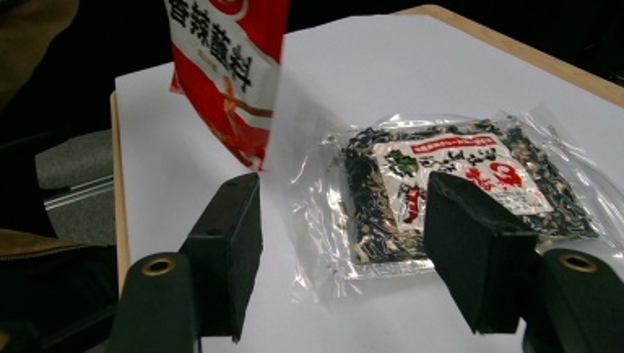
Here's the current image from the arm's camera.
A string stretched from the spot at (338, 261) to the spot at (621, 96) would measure 41 cm.
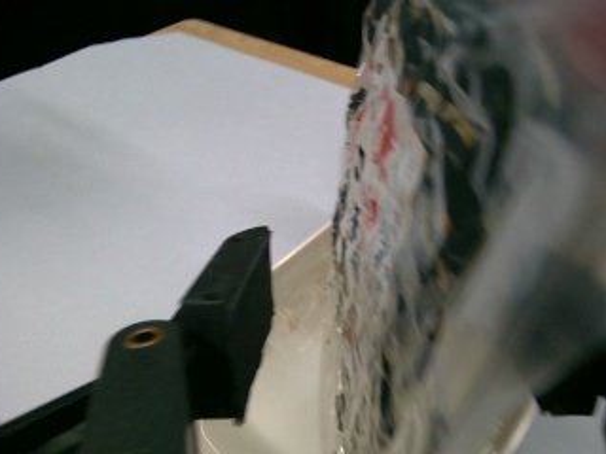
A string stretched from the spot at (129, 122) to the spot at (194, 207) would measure 18 cm.
